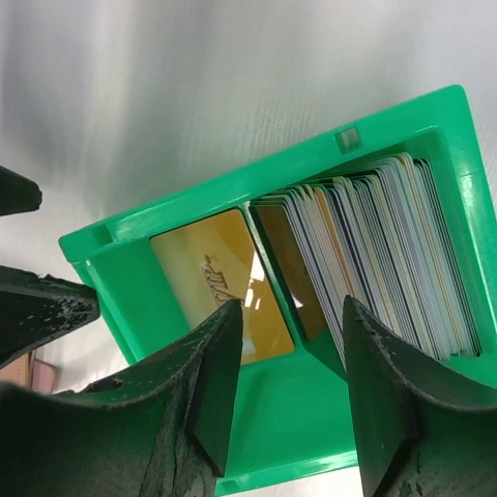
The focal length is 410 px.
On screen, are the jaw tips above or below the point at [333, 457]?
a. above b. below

a. above

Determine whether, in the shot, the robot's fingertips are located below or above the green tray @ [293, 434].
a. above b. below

a. above

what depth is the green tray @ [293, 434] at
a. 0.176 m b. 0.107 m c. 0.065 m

a. 0.176 m

